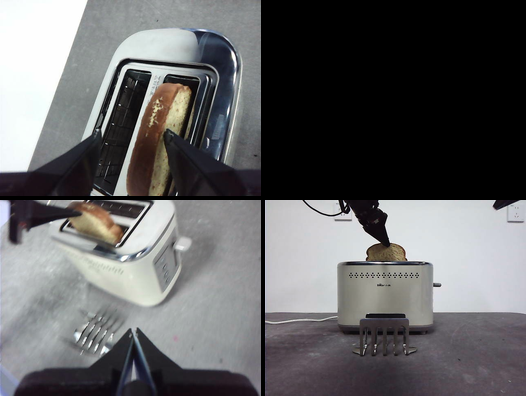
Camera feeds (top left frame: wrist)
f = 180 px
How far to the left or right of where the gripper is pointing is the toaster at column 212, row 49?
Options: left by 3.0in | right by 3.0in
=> right by 3.0in
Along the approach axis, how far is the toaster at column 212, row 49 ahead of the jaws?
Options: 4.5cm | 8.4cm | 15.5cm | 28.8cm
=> 8.4cm
